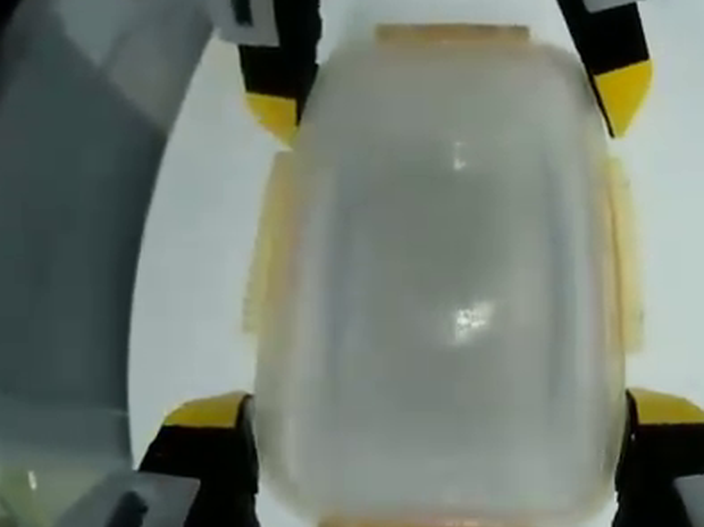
Which one is deeper in the image, pixel (624, 118) or pixel (174, 406)? Tell me briefly. Farther: pixel (174, 406)
how far between pixel (283, 100) and pixel (624, 118)
Tell me briefly. About 11.9 cm, straight-line.
Could you work out the distance between pixel (163, 247) and pixel (195, 84)? Tell me briefly. Roughly 13.3 cm.
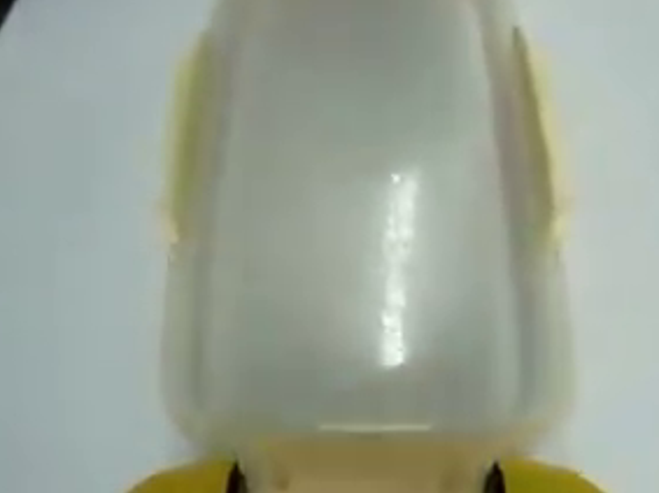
Which one is deeper in the image, pixel (457, 417) or pixel (10, 182)? Tell me briefly. Farther: pixel (10, 182)
how far between pixel (96, 124) and pixel (352, 426)
Tell me briefly. About 13.5 cm, straight-line.
Could you work out the distance between pixel (71, 115) and pixel (336, 261)? Tell me briefly. Roughly 11.7 cm.
